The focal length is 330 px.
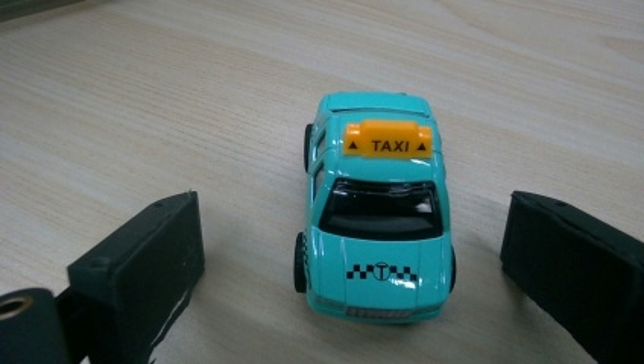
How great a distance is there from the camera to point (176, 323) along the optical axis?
0.302 feet

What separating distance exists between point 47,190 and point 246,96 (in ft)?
0.250

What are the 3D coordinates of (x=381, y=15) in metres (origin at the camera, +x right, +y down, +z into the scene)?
(0.028, -0.077, 0.153)

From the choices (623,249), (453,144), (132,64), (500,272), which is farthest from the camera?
(132,64)

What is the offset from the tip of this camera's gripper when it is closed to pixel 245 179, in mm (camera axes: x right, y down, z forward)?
(-35, -7, 0)

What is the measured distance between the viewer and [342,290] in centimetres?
7.4

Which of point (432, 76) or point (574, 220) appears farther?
point (432, 76)

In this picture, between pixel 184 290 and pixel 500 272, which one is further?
pixel 500 272

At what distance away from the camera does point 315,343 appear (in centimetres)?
8.9

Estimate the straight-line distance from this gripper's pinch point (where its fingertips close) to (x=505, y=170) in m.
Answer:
0.055

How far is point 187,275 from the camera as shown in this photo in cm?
7.5

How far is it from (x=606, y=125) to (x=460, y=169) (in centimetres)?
6.1

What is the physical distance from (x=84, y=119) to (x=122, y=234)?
92 mm

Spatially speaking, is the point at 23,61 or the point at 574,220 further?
the point at 23,61

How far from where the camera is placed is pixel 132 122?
0.410ft

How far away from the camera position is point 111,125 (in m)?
0.125

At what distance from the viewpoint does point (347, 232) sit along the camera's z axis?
0.254ft

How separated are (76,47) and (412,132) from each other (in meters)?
0.155

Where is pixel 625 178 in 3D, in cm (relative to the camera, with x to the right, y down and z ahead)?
(10.3, -0.1, 11.2)

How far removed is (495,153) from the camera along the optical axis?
117 mm

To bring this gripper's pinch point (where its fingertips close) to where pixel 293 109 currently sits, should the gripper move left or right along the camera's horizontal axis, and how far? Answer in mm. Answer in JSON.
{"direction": "left", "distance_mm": 19}

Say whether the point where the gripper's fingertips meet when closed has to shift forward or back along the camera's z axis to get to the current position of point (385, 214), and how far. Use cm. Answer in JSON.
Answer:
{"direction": "back", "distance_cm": 3.6}

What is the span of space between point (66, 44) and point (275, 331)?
154 mm

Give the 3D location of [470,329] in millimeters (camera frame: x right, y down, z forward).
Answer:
(41, 41, 90)

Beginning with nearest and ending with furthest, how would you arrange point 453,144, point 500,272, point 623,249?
point 623,249 → point 500,272 → point 453,144

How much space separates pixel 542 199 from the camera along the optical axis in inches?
3.00

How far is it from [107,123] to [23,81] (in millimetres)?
47
